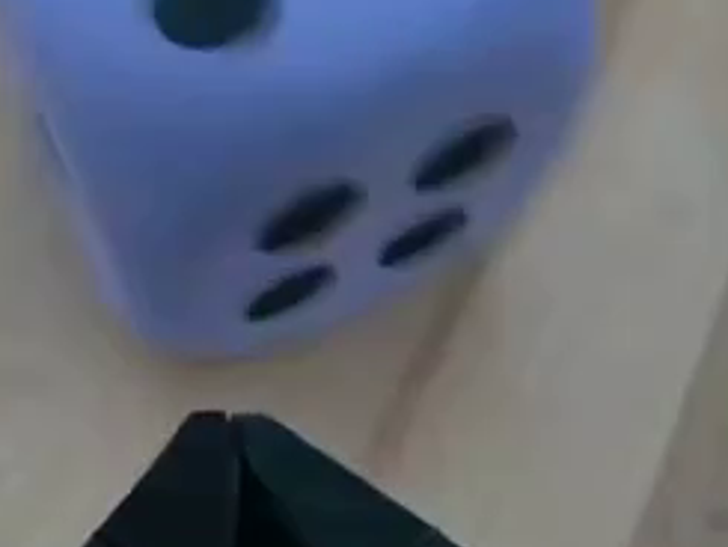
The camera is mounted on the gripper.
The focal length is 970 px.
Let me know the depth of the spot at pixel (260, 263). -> roughly 5.6 in
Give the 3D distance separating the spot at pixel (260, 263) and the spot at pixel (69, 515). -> roughly 2.7 in
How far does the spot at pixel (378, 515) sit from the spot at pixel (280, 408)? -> roughly 4.3 in
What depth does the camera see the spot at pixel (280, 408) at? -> roughly 7.4 in
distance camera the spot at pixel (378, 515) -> roughly 3.2 in
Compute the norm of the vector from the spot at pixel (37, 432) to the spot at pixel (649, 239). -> roughly 5.2 in
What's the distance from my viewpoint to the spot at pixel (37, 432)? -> roughly 7.0 in
